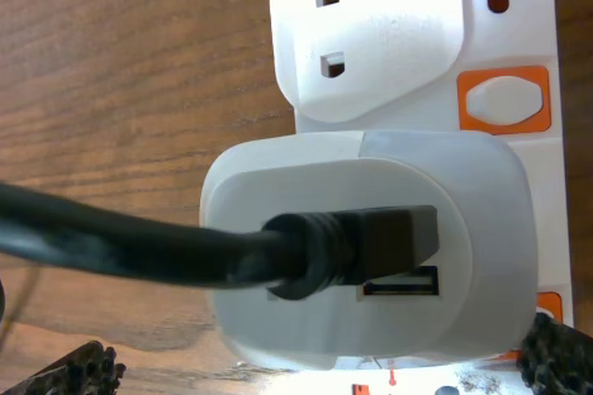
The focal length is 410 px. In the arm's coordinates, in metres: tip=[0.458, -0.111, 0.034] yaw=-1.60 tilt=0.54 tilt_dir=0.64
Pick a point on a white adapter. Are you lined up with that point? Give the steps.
White adapter: pixel (458, 237)
Going straight down, the gripper lands at: (300, 366)
Offset right in the image ≈ 0.034 m
Offset up in the image ≈ 0.032 m
Image right, in the arm's axes = (cos(yaw), sin(yaw)) = (cos(-1.60), sin(-1.60)) = (-0.029, -1.000)
Image up, in the arm's axes = (-sin(yaw), cos(yaw)) = (1.000, -0.029)
Move = offset right × image right + offset up × image up = 0.034 × (-0.029, -1.000) + 0.032 × (1.000, -0.029) = (0.031, -0.035) m
Target = tip + move = (0.458, -0.111) + (0.031, -0.035) = (0.489, -0.146) m
Distance to move = √(0.031² + (-0.035)²) = 0.047 m
Lined up (within 0.02 m)? 0.047 ≥ 0.02, so no
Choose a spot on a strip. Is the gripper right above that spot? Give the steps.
Strip: pixel (508, 104)
Going straight down, the gripper lands at: (300, 366)
Offset right in the image ≈ 0.045 m
Offset up in the image ≈ 0.061 m
Image right, in the arm's axes = (cos(yaw), sin(yaw)) = (cos(-1.60), sin(-1.60)) = (-0.029, -1.000)
Image up, in the arm's axes = (-sin(yaw), cos(yaw)) = (1.000, -0.029)
Move = offset right × image right + offset up × image up = 0.045 × (-0.029, -1.000) + 0.061 × (1.000, -0.029) = (0.060, -0.047) m
Target = tip + move = (0.458, -0.111) + (0.060, -0.047) = (0.518, -0.158) m
Distance to move = √(0.060² + (-0.047)²) = 0.076 m
Lined up (within 0.02 m)? 0.076 ≥ 0.02, so no
